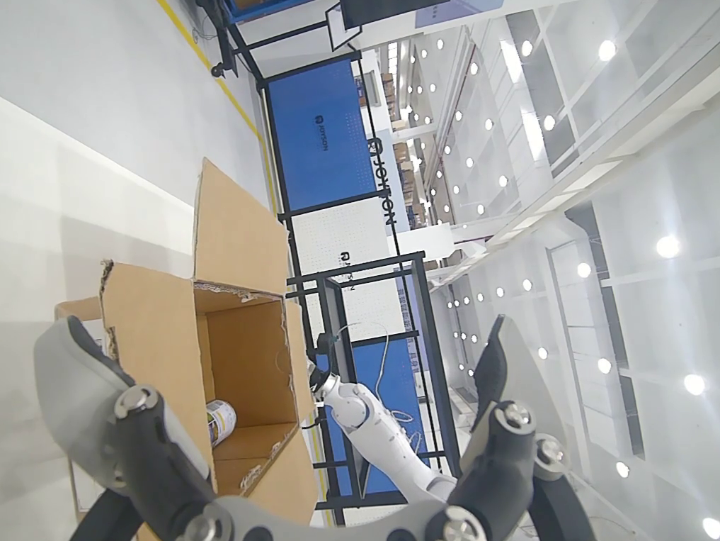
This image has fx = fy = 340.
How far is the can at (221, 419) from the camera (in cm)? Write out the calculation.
Physical size ≈ 5.9 cm
Opposite edges: (220, 400), (223, 440)
Size in the image = √((223 - 220)² + (440 - 400)²) = 40 px
Depth = focal length × physical size / size in the image = 340 × 5.9 / 40 = 50.2 cm
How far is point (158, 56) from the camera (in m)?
1.791
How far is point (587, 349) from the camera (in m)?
4.455
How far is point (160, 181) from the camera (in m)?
1.651
